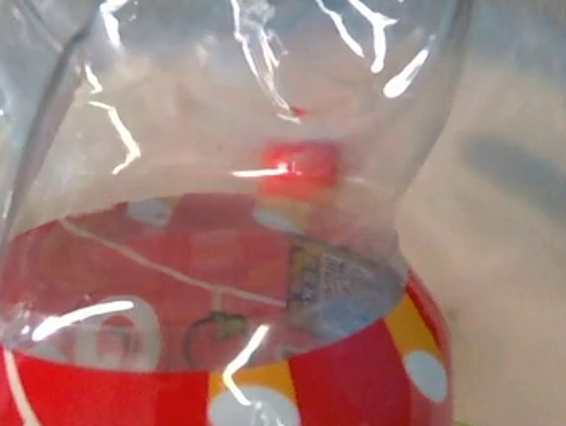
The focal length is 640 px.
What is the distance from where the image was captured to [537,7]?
0.519m

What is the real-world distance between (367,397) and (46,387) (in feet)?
0.096

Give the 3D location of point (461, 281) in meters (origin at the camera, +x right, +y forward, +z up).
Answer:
(0.119, 0.450, -0.046)

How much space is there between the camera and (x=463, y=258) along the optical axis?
0.455m

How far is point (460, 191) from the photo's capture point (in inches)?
18.56

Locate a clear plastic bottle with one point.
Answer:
[183,344]

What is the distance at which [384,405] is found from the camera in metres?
0.060

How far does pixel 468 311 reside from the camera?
1.453 ft

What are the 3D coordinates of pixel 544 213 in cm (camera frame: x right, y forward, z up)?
(17.8, 46.3, 0.0)

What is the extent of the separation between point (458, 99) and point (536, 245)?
4.75 inches

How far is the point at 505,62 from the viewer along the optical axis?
0.504 m

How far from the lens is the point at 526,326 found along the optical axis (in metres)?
0.438

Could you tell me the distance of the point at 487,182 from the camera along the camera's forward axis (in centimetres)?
47.3
